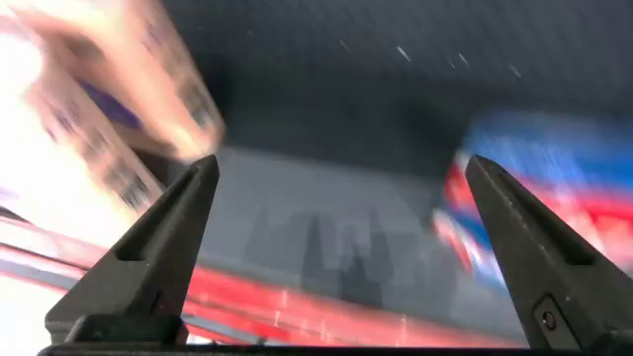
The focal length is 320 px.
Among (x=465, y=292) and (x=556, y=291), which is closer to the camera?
(x=556, y=291)

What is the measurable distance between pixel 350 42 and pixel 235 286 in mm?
319

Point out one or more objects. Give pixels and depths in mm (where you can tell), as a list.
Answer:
- roll pack [80, 148]: 240 mm
- bag [584, 183]

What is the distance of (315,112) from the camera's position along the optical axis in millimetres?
402

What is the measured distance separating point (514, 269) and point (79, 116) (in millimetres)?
278

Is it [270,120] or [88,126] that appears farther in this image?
[270,120]

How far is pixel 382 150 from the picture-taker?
369 millimetres

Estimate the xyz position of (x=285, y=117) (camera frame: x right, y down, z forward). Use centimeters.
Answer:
(-3.7, -7.5, 40.1)

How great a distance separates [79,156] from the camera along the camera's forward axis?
0.242 meters

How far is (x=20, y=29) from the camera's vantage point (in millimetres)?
203

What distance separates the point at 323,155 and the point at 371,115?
0.265ft

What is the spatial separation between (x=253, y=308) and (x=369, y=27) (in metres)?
0.340

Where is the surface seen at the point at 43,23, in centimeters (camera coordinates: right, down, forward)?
(-19.3, -11.0, 22.8)

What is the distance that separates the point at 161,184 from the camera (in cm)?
35.7

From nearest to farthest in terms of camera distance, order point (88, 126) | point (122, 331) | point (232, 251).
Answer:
1. point (122, 331)
2. point (88, 126)
3. point (232, 251)

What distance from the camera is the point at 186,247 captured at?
9.4cm

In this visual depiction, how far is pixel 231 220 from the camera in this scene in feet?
1.110

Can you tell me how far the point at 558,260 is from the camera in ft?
0.250
